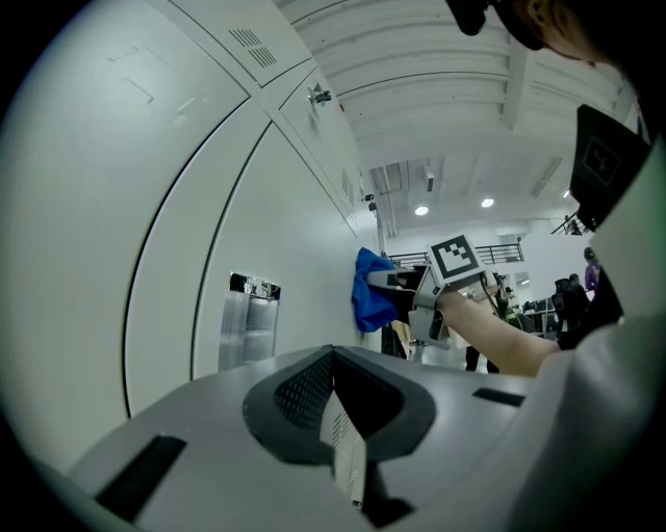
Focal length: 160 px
the cloth at (369, 292) range from camera - 27.5 cm.
the spot at pixel (329, 144) depth (from camera) - 25.0 cm.
camera-to-spot at pixel (423, 376) distance - 6.0 cm.
the spot at pixel (368, 163) or the spot at pixel (439, 187) in front - The spot at pixel (368, 163).
the spot at pixel (429, 204) distance to camera - 460.6 cm.
the spot at pixel (347, 207) depth (from camera) - 29.8 cm.
camera depth of the spot at pixel (398, 176) - 418.8 cm.
3D dist the spot at pixel (423, 376) to the cloth at (369, 292) - 21.7 cm.
